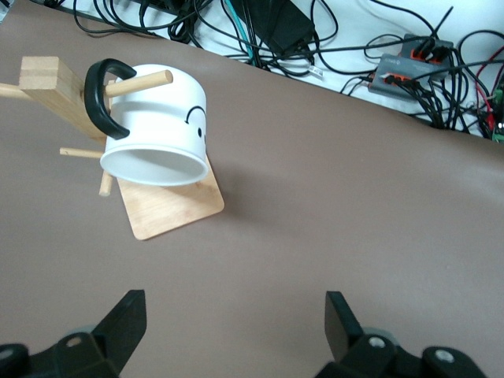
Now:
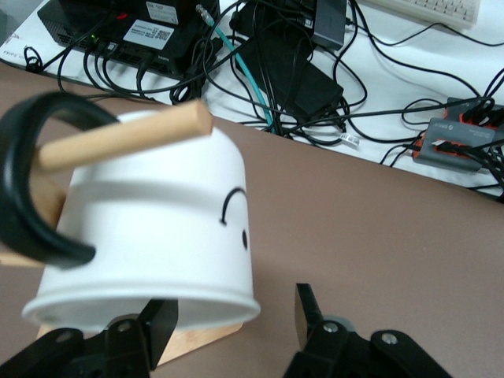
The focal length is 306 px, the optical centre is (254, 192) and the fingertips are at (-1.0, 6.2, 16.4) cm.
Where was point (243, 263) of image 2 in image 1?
[197, 144]
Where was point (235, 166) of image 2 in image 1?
[197, 94]
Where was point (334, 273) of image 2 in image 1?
[291, 175]
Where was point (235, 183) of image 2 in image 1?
[196, 104]
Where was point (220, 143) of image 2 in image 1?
[186, 83]
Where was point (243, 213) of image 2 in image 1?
[201, 120]
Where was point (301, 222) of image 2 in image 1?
[269, 137]
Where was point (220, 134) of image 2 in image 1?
[187, 78]
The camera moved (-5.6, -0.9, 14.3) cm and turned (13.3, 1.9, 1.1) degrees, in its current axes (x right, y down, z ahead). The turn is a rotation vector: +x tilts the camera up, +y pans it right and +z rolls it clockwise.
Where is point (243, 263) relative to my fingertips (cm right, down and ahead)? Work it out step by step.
In image 1: (197, 144)
Lens distortion: small
Without the rotation = (197, 144) rotated by (-13.3, -1.9, -1.1) degrees = (187, 217)
Parallax in x = 187 - 243 = -56 px
Pixels from centre = 187 - 254 = -67 px
Depth = (focal length × move right - pixels from centre × move ahead) / parallax = (306 × (-5.6) - (-67) × 14.3) / (-56) = (-1713.6 - (-958.1)) / (-56) = -755.5 / (-56) = 13.5 cm
Right of the camera = (x - centre x) × depth / focal length = (243 - 254) × 13.5 / 306 = -0.5 cm
Down from the camera = (y - centre y) × depth / focal length = (263 - 192) × 13.5 / 306 = 3.1 cm
From the fingertips = (right, down, depth) - fingertips = (-0.5, 3.1, 13.5) - (-1.0, 6.2, 16.4) = (0.5, -3.1, -2.9) cm
Would closing now pinch that exact spot? no
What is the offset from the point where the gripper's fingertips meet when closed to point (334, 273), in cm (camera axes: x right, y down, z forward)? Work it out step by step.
In image 1: (291, 175)
Lens distortion: small
Without the rotation = (291, 175) rotated by (-13.3, -1.9, -1.1) degrees = (281, 246)
Parallax in x = 281 - 334 = -53 px
Pixels from centre = 281 - 254 = 27 px
Depth = (focal length × move right - pixels from centre × move ahead) / parallax = (306 × (-5.6) - 27 × 14.3) / (-53) = (-1713.6 - 386.1) / (-53) = -2099.7 / (-53) = 39.6 cm
Right of the camera = (x - centre x) × depth / focal length = (334 - 254) × 39.6 / 306 = 10.4 cm
Down from the camera = (y - centre y) × depth / focal length = (273 - 192) × 39.6 / 306 = 10.5 cm
From the fingertips = (right, down, depth) - fingertips = (10.4, 10.5, 39.6) - (-1.0, 6.2, 16.4) = (11.4, 4.3, 23.2) cm
Would closing now pinch that exact spot? no
